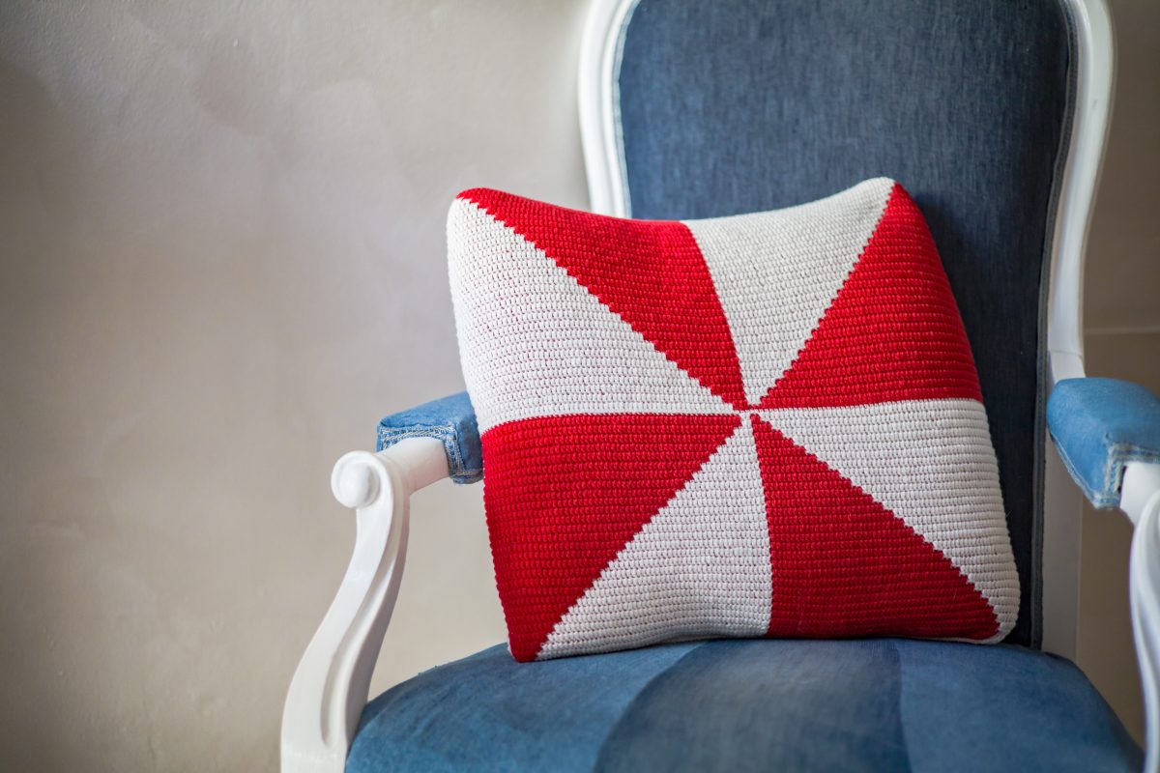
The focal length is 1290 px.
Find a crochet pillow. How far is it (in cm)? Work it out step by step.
Position in the image: (726, 425)
Edge pixels: (462, 337), (1004, 523)
Size in pixels = sqrt((1004 - 462)**2 + (523 - 337)**2) = 573 px
Real size ~ 42.0 cm
Depth = focal length * real size / size in pixels = 1290 * 42.0 / 573 = 94.6 cm
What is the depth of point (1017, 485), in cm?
110.6
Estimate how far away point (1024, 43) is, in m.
1.111
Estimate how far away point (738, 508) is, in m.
0.926
